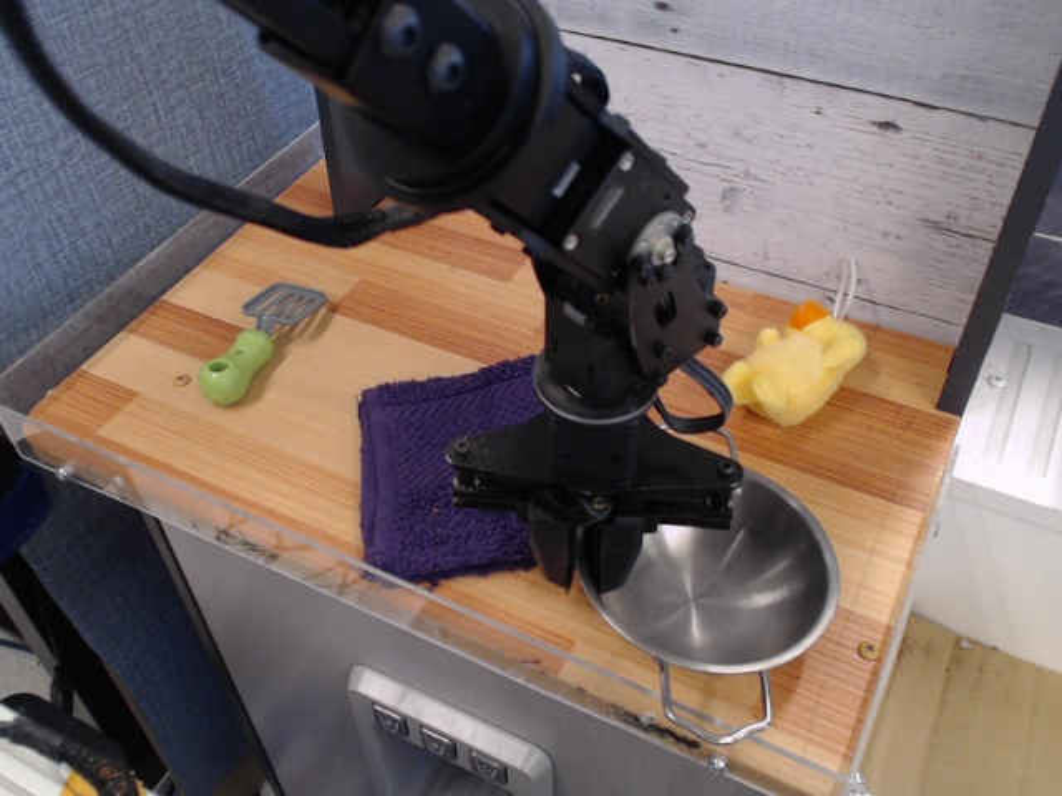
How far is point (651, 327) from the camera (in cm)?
27.8
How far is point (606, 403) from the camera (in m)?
0.306
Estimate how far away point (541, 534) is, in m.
0.365
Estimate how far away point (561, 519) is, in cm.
35.8
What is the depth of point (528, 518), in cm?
35.8
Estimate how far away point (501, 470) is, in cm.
35.0
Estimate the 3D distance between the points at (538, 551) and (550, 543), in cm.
0.8
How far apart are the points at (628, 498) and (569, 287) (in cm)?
9.5
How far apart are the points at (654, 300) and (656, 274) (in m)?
0.010
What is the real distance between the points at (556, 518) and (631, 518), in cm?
2.6
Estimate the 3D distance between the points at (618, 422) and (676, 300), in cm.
4.6
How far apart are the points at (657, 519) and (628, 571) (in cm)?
2.6
